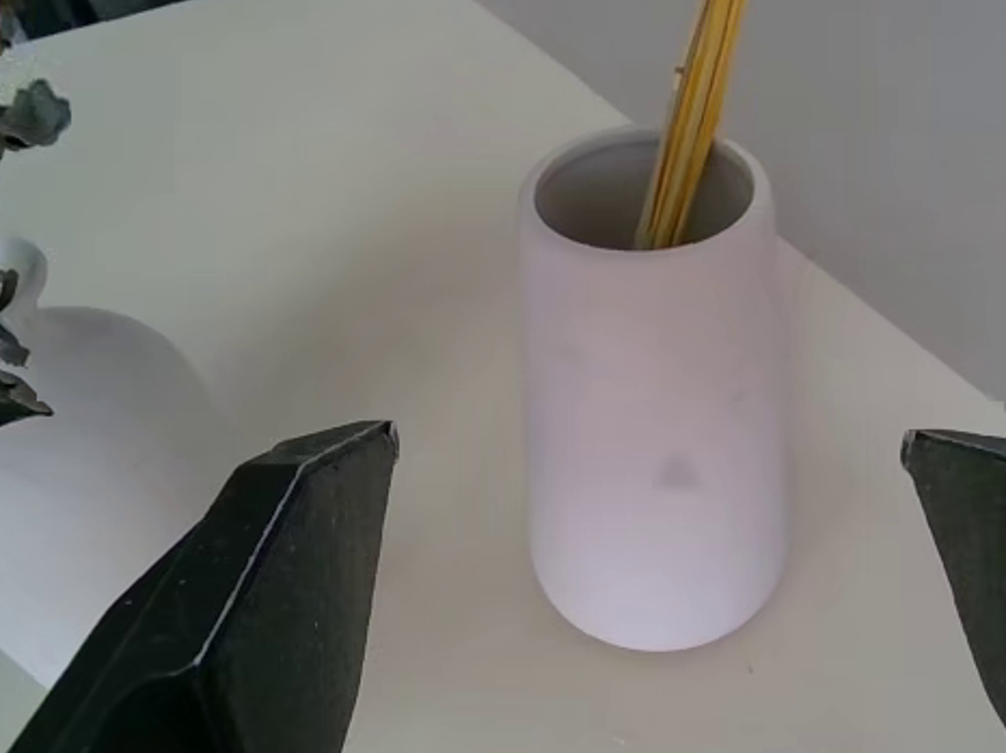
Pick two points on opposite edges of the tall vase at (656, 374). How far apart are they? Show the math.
Real size ≈ 14.7 cm
Edges: (652, 132), (662, 649)
Size in the image = √((662 − 652)² + (649 − 132)²) = 517 px
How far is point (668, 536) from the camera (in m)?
0.22
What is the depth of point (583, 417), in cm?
21.1
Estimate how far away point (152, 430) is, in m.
0.21
